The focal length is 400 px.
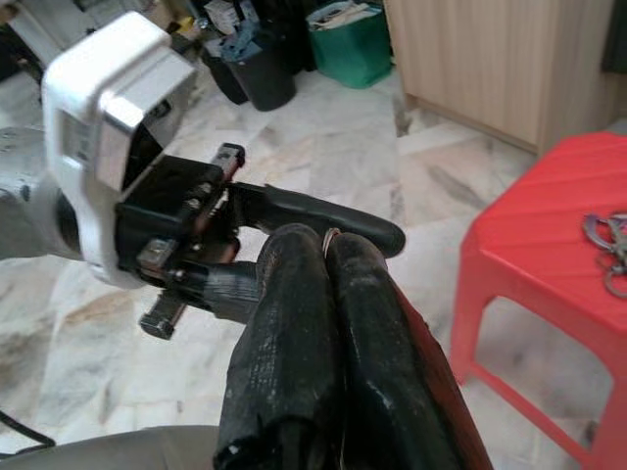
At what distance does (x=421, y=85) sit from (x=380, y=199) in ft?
1.324

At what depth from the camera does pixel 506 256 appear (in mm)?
451

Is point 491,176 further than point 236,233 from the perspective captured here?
Yes

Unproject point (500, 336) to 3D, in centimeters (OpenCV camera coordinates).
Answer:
(39.2, 21.5, 82.0)

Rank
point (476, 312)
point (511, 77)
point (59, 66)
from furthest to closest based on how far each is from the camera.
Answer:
point (511, 77)
point (476, 312)
point (59, 66)

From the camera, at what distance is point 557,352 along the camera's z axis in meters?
0.772

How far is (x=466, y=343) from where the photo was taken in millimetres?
651

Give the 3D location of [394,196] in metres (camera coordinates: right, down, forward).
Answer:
(0.231, -0.111, 1.134)

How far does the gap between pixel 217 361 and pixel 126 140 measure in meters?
0.978

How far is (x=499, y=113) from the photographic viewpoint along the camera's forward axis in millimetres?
1012

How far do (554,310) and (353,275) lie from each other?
1.431 ft

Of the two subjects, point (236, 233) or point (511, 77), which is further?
point (511, 77)

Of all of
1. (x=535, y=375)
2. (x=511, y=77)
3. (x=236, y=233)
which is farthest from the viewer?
(x=511, y=77)

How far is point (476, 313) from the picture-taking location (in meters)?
0.564

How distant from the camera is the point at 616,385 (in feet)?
1.333

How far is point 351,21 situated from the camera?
4.702 ft

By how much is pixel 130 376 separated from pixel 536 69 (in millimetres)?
1275

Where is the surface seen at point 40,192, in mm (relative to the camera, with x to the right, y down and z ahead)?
(-112, -17, 158)

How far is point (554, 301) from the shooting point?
0.411 m

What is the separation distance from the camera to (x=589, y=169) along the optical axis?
0.486 m

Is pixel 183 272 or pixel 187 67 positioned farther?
pixel 183 272

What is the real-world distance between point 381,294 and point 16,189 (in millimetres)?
166

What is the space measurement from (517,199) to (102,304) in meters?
1.307
